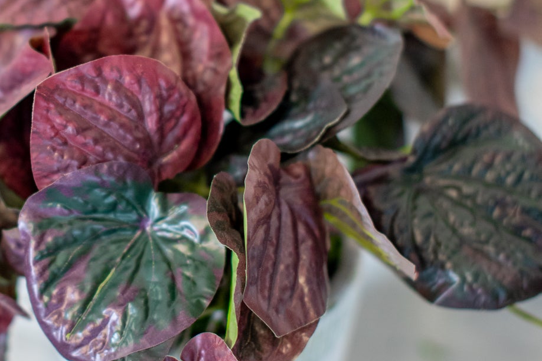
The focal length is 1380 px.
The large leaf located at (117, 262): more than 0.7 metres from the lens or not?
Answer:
no
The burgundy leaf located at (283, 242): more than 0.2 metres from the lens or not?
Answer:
yes
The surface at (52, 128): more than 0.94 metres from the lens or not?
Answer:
no
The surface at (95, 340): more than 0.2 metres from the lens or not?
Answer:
yes
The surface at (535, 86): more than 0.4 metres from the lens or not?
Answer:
yes
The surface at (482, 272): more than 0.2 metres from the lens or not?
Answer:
yes
